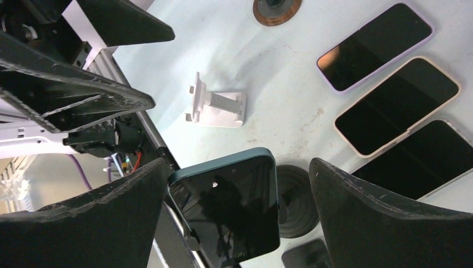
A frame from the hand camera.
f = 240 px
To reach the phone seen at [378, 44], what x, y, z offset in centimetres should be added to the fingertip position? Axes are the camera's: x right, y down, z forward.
(20.7, -15.0, 20.1)
